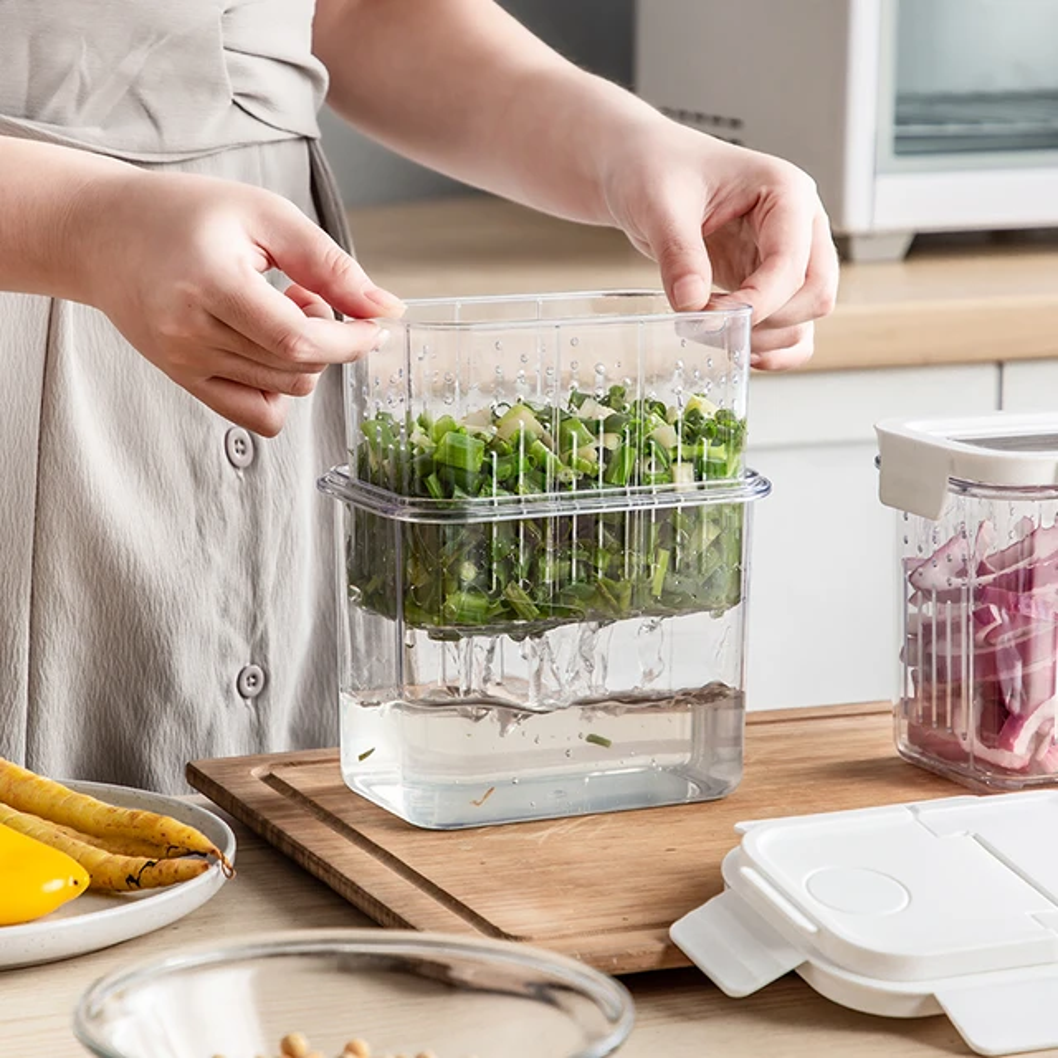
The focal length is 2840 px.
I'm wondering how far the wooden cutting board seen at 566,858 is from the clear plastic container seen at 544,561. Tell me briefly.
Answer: Roughly 10.1 centimeters in a straight line.
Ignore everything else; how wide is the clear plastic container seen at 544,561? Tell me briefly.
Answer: Somewhere near 14.1 centimeters.
